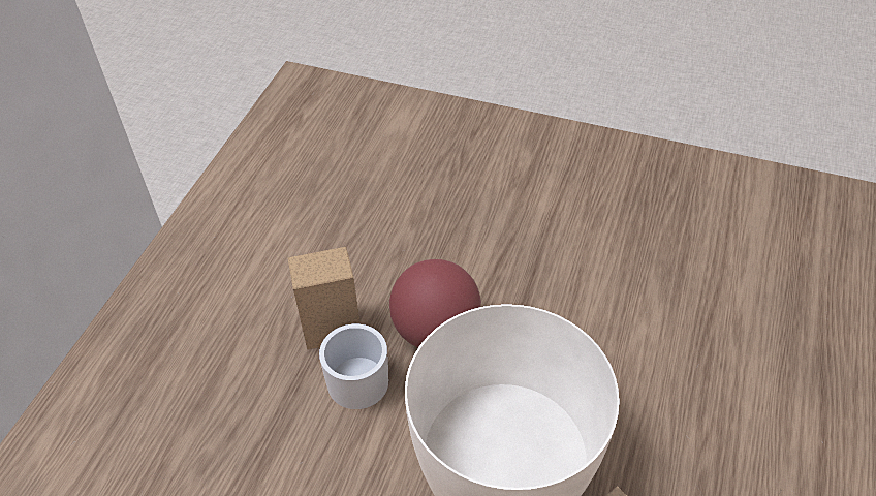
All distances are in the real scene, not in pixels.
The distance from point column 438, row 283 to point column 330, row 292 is 7.6 cm.
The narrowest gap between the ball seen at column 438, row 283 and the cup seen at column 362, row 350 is 1.5 cm.
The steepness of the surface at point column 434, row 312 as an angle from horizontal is 47 deg.
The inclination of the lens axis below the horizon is 49 deg.
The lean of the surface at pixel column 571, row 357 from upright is 4 deg.
